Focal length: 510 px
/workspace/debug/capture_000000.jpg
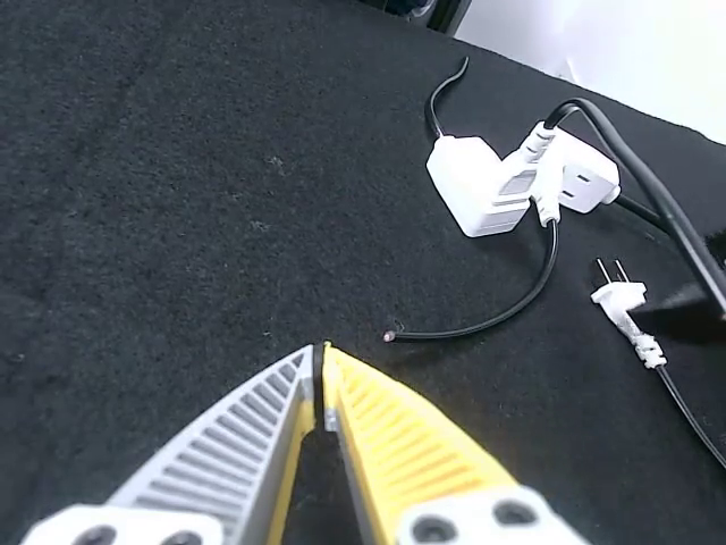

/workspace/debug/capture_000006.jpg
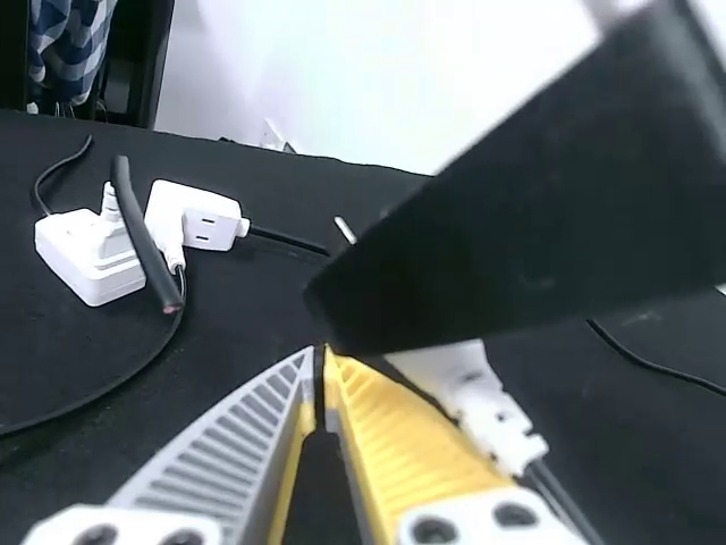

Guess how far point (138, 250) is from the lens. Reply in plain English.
The z-distance from the camera to point (138, 250) is 13 centimeters.
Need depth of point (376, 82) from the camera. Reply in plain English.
The depth at point (376, 82) is 119 centimeters.
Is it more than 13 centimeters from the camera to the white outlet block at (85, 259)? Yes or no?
yes
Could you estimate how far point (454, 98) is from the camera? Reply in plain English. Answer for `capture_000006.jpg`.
In camera coordinates, point (454, 98) has a depth of 100 centimeters.
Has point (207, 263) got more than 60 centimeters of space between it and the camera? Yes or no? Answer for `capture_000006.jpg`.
no
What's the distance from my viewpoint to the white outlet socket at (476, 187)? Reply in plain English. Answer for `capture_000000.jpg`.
Looking through the camera, the white outlet socket at (476, 187) is about 23 centimeters away.
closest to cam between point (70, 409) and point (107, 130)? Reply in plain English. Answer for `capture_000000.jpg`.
Between point (70, 409) and point (107, 130), the lens is nearest to point (70, 409).
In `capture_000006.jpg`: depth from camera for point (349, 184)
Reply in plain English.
As far as I can tell, point (349, 184) is 45 centimeters from the camera.
